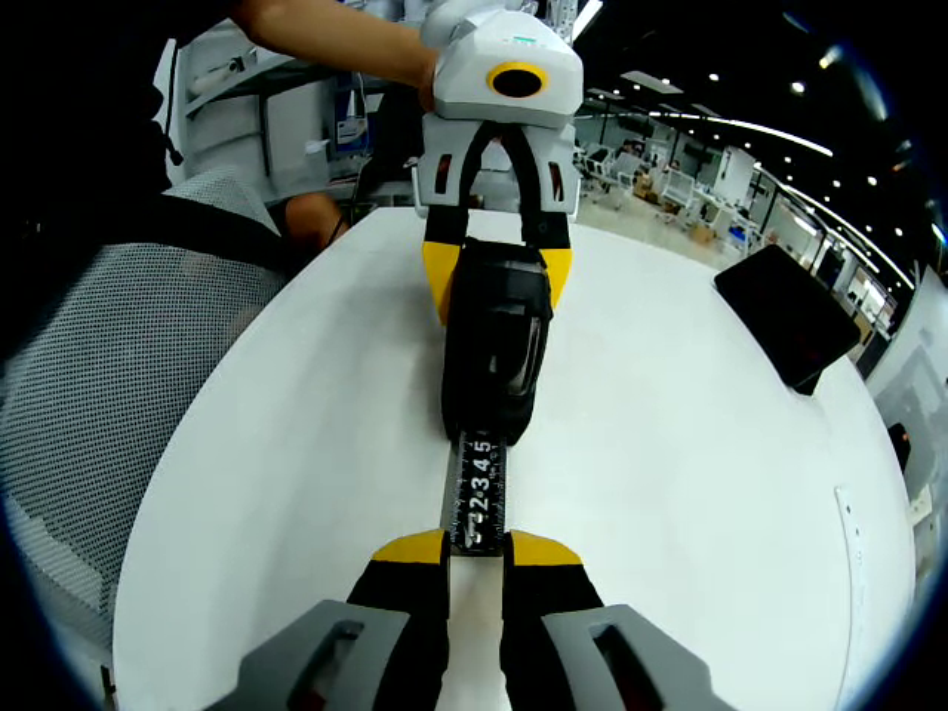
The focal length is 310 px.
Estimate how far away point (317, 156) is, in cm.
95.5
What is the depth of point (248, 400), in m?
0.166
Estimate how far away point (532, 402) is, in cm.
15.0
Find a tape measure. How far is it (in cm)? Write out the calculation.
Location: (479, 485)
Endpoints: (454, 493), (503, 494)
Apparent span = √((503 - 454)² + (494 - 493)²) = 49 px
Physical span ≈ 2.1 cm
Distance = focal length · physical span / apparent span = 310 · 2.1 / 49 = 13.3 cm
